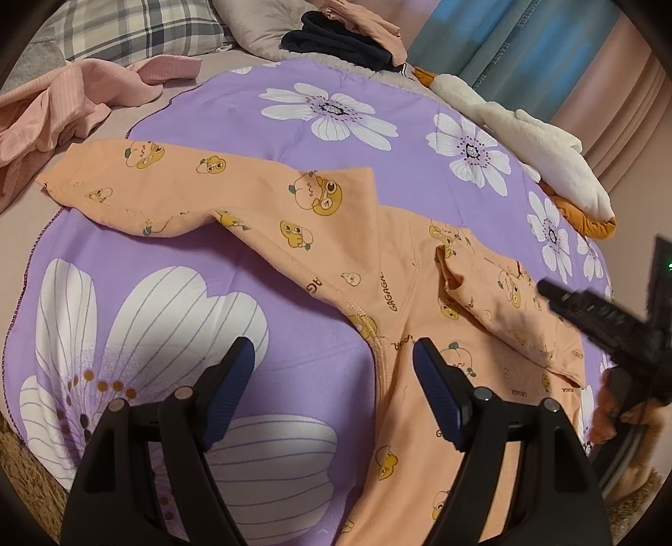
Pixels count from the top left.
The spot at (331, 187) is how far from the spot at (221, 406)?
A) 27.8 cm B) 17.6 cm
B)
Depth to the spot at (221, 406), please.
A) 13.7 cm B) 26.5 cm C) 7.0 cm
C)
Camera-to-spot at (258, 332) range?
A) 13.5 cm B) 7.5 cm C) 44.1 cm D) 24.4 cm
A)
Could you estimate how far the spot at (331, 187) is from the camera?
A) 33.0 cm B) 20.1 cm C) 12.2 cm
B)
